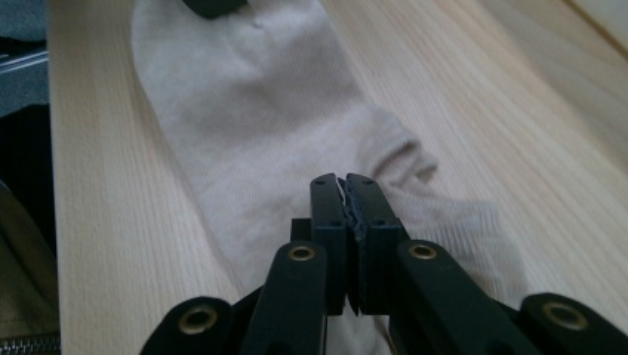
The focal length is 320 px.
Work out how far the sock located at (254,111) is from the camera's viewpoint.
Approx. 12.8cm

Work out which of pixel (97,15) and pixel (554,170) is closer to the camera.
Pixel (554,170)

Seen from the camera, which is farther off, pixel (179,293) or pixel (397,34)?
Pixel (397,34)

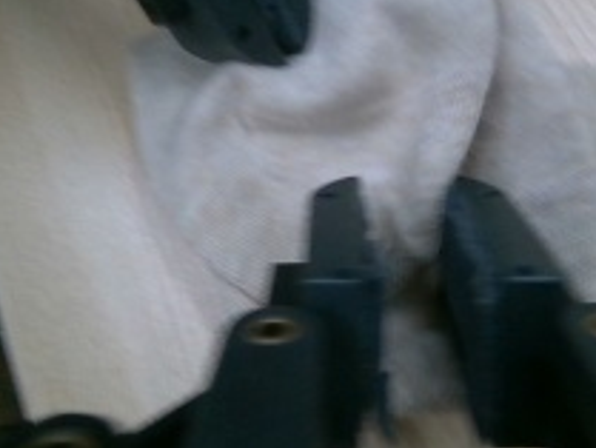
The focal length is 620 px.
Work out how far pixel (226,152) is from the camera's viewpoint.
Approx. 11.1cm

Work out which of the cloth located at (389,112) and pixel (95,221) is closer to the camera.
The cloth located at (389,112)

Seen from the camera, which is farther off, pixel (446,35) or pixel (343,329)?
Pixel (446,35)

